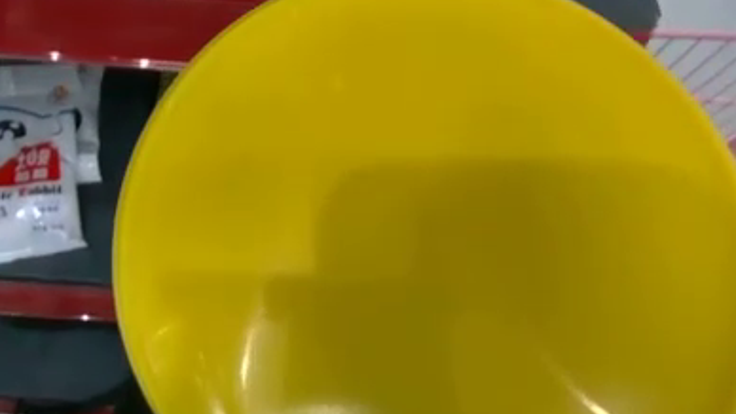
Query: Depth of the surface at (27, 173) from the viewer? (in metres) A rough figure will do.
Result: 0.62 m.
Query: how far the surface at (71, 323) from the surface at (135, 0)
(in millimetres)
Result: 860 mm.
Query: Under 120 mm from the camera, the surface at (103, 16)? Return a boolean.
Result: False
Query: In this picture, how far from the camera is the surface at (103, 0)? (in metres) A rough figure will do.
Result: 0.27 m.
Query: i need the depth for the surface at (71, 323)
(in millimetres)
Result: 982 mm.
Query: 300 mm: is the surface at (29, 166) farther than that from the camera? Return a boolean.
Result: True
